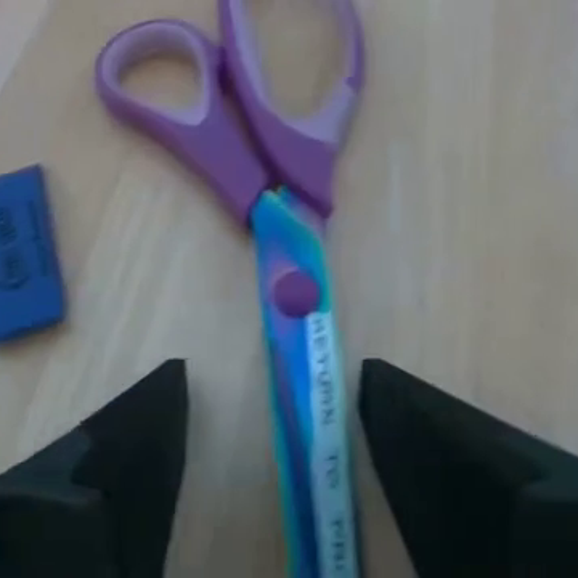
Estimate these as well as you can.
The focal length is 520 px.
> If you pull the blue eraser at (13, 275) toward the centre of the photo, on which side of it are you, right or left?
right
> Measuring in pixels up from the bottom edge of the photo, is the blue eraser at (13, 275) at a greater height than the scissors at (270, 177)?
no
> Should I advise someone starting from the blue eraser at (13, 275) to search to the left in the image for the scissors at (270, 177)?
no
